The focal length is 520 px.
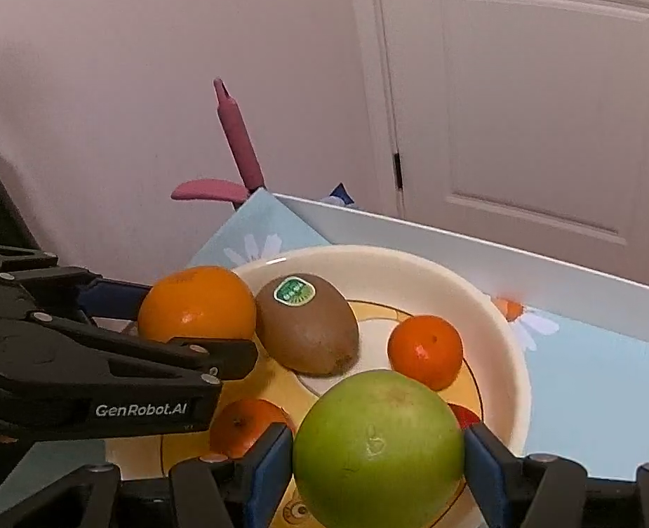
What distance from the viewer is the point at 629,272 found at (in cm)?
117.7

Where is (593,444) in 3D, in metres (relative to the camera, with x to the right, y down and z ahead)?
(0.127, 0.085, 0.215)

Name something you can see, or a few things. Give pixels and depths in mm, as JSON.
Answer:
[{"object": "green sticker", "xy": [295, 291], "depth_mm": 270}, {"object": "small mandarin", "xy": [425, 352], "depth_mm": 239}, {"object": "big green round fruit", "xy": [379, 456], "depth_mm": 118}, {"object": "daisy-print blue cloth", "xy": [648, 412], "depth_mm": 219}]

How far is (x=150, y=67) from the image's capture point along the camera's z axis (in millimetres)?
765

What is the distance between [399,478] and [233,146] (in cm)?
42.6

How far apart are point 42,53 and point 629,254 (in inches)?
50.82

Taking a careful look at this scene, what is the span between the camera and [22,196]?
636 mm

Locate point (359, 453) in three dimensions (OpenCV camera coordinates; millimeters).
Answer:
(8, 45, 120)

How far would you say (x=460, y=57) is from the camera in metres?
1.108

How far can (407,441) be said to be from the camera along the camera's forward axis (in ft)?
0.393

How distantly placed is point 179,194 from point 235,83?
45.3 centimetres

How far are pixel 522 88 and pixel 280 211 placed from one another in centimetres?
92.9

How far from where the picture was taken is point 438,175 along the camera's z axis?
135.9 centimetres

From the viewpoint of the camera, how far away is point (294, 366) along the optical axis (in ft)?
0.872

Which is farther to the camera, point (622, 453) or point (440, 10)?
point (440, 10)

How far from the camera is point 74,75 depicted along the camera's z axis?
25.82 inches

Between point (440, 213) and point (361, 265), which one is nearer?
point (361, 265)

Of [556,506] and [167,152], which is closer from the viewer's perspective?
[556,506]
